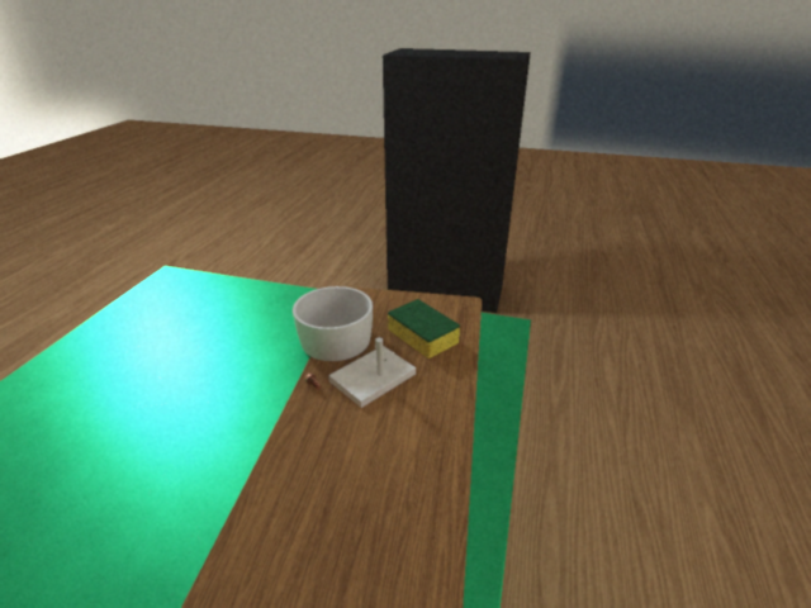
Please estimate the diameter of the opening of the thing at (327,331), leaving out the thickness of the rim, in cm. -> about 11.1 cm
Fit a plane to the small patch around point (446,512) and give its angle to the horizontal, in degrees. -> about 0°
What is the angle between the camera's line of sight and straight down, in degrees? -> about 58°
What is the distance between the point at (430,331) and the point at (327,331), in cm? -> about 15.3 cm
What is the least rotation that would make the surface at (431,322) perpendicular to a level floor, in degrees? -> about 90°
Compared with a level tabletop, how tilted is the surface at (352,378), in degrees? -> about 0°
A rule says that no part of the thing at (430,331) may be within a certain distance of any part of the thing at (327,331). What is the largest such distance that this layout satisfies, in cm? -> about 2.8 cm
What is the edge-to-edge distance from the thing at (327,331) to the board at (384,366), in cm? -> about 1.8 cm
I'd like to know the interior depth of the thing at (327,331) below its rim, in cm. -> about 6.0 cm
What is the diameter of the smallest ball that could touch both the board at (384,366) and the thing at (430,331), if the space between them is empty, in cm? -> about 3.7 cm
